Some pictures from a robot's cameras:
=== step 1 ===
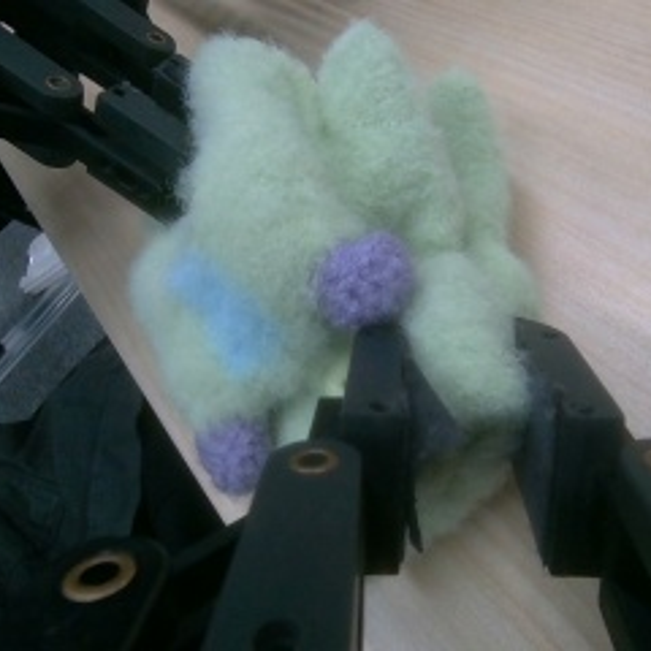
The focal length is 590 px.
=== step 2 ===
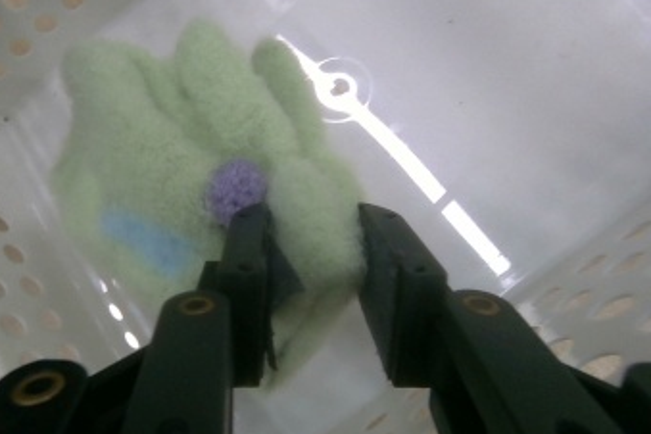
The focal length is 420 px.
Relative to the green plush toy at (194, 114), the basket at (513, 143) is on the right in the image.
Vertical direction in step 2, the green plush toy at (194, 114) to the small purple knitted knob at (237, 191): down.
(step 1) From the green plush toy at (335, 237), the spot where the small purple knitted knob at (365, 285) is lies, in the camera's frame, 0.2 in right, 0.3 in down and 0.1 in back.
